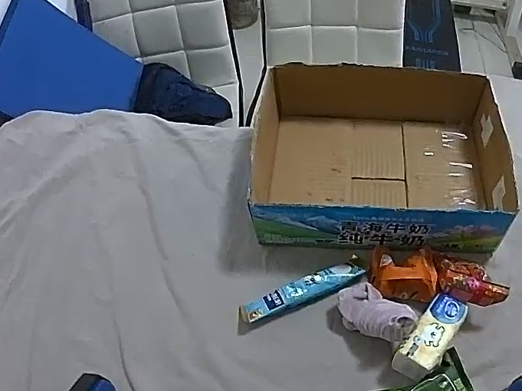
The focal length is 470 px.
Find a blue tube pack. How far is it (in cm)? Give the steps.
Pixel: (296, 294)
Edge pixels: (240, 317), (363, 267)
Size in the image = √((363 − 240)² + (317 − 267)²) = 133 px
Actual size ≈ 16.5 cm
Depth = focal length × actual size ÷ size in the image = 470 × 16.5 ÷ 133 = 58.3 cm
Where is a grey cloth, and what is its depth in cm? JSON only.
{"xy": [93, 270], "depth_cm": 61.0}
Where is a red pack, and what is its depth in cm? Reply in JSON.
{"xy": [472, 283], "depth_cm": 51.3}
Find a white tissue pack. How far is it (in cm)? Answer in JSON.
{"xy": [431, 335], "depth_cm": 50.2}
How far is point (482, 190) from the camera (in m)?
0.664
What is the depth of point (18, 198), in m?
0.667
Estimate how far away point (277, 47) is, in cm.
124.2
